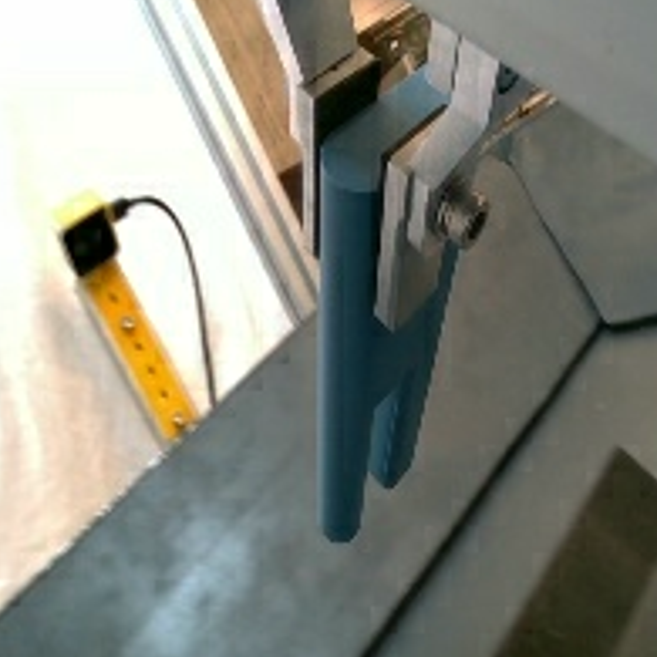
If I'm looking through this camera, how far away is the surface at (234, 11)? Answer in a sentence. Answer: The surface at (234, 11) appears at a camera distance of 295.7 cm.
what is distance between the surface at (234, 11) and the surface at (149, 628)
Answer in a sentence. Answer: Measured in 3D, the distance from the surface at (234, 11) to the surface at (149, 628) is 300.7 cm.
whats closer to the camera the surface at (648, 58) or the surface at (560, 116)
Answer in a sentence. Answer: Depth-wise, of the surface at (648, 58) and the surface at (560, 116), the nearer is the surface at (648, 58).
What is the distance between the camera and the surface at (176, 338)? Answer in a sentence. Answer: The estimated depth of the surface at (176, 338) from the camera is 54.2 cm.
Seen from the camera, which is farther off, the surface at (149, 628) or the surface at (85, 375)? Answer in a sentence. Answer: Between the surface at (149, 628) and the surface at (85, 375), the object deeper in the scene is the surface at (85, 375).
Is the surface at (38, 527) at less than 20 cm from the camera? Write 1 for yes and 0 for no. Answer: 0
